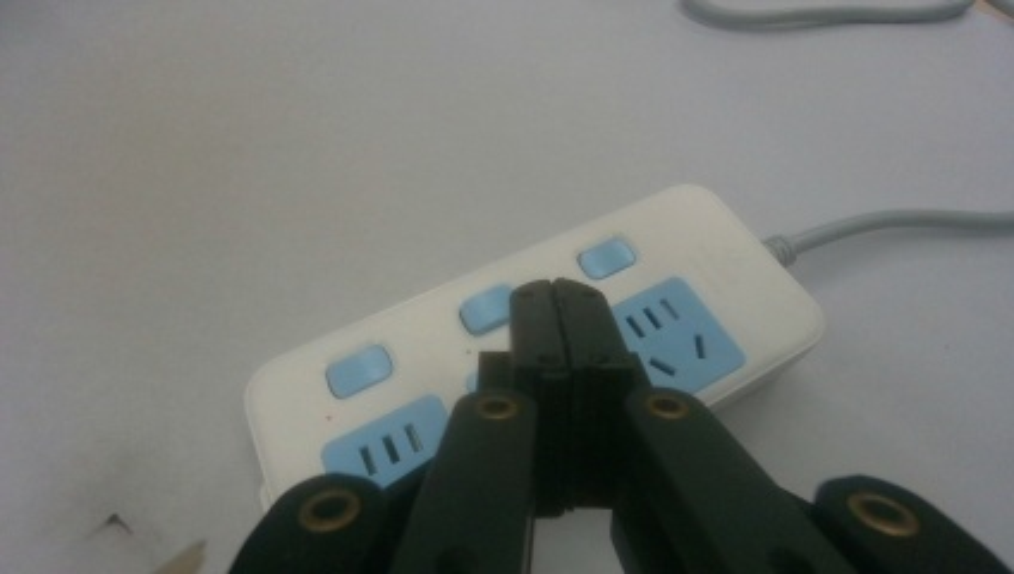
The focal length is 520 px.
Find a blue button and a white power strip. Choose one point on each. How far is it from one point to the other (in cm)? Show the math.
Blue button: pixel (359, 369), depth ≈ 14.8 cm
White power strip: pixel (350, 400), depth ≈ 14.3 cm
Offset in the image plane ≈ 0.8 cm
Depth offset = 14.8 - 14.3 = 0.5 cm
Straight-line distance = √(offset in the image plane² + depth offset²) = √(0.8² + 0.5²) = 0.9 cm
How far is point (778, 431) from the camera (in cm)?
17.2
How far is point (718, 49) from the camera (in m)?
0.271
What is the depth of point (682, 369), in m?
0.149
